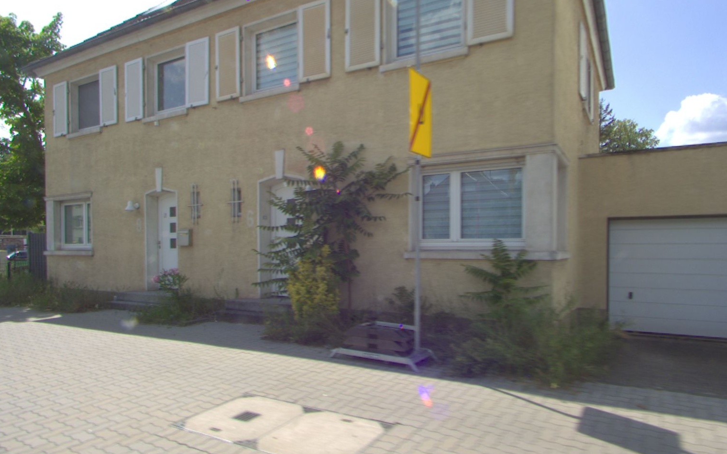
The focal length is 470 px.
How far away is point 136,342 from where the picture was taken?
6.61 metres

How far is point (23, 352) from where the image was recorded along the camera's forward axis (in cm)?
609

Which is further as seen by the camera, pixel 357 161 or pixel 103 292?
pixel 103 292

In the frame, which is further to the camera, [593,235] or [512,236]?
[593,235]

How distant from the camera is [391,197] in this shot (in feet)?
24.4

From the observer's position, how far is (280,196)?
928 centimetres

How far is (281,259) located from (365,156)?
7.10ft

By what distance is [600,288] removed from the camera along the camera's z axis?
8.81 meters

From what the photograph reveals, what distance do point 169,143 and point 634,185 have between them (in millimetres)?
9460

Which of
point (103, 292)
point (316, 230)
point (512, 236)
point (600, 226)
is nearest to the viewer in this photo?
point (512, 236)

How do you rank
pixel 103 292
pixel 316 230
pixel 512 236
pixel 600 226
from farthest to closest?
pixel 103 292 → pixel 600 226 → pixel 316 230 → pixel 512 236

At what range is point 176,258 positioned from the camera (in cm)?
1081

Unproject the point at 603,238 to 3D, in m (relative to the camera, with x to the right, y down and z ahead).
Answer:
(4.52, 0.21, 8.81)

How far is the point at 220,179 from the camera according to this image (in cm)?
963

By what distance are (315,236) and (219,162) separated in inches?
138

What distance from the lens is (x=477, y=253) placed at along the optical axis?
22.5 ft

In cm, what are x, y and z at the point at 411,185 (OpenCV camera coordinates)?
(77, -63, 750)

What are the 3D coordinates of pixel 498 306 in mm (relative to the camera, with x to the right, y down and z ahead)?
(1941, 1100, 6674)

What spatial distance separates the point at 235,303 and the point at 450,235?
419cm

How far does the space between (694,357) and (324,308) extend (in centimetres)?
556

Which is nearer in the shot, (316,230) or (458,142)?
(458,142)

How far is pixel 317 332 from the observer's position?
21.1ft

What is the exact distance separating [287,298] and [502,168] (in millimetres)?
3863
